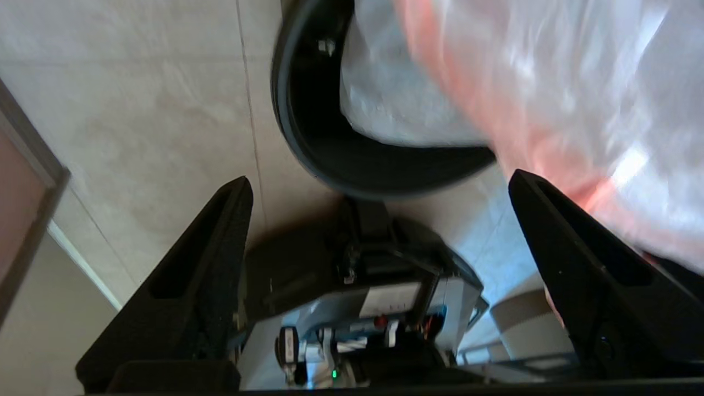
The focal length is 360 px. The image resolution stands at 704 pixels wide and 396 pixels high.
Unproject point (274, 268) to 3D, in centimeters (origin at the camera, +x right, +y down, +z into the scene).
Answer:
(-13.6, 11.7, 64.3)

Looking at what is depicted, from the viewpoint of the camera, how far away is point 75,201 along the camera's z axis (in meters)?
0.61

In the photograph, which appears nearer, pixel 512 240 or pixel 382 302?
pixel 382 302

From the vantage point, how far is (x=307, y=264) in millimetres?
601

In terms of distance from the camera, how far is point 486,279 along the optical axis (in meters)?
1.17

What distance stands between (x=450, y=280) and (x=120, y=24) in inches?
23.04

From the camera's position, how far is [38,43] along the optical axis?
1.444 ft

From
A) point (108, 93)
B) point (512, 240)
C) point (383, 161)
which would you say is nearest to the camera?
point (383, 161)

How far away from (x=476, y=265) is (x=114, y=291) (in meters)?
0.95

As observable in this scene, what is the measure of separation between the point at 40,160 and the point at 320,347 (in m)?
0.52

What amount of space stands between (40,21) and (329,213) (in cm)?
52.9

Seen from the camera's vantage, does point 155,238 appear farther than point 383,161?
Yes

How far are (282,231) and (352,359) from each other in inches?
12.33

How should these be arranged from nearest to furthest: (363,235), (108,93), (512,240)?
(108,93) < (363,235) < (512,240)

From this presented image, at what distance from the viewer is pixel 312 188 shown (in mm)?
721

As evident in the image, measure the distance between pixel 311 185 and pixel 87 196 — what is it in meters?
0.38

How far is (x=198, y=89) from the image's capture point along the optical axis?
1.716ft

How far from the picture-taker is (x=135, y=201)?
638 millimetres

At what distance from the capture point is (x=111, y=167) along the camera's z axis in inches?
22.95

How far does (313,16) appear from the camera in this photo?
0.22 metres

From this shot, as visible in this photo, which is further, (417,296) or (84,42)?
(417,296)

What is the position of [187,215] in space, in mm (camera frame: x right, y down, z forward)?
(-311, 24, 688)

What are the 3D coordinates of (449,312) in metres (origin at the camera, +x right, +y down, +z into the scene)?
(0.176, 0.196, 0.642)
